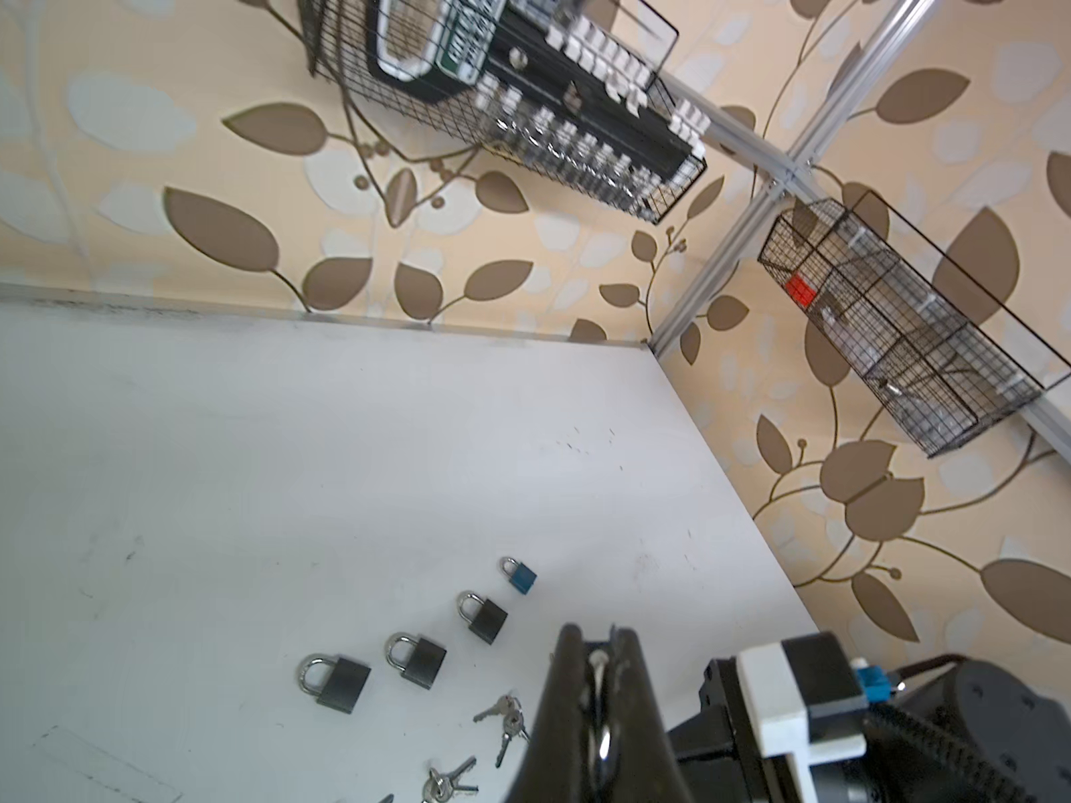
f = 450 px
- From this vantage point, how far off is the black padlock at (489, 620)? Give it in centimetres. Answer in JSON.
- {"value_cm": 45.9}
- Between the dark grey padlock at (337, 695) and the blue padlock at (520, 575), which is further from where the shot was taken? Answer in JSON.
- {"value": "blue padlock"}
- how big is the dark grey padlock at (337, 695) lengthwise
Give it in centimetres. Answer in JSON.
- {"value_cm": 5.4}
